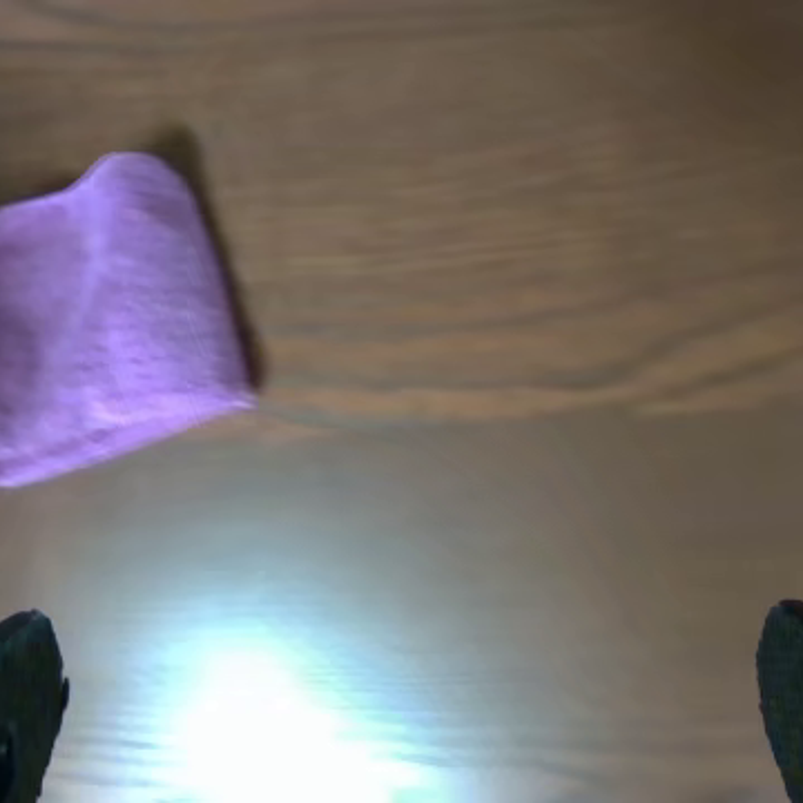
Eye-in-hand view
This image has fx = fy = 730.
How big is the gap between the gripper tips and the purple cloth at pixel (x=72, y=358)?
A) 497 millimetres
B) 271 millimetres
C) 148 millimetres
B
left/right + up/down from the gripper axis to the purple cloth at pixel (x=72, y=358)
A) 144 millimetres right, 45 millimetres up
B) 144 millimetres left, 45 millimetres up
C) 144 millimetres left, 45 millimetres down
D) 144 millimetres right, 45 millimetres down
C
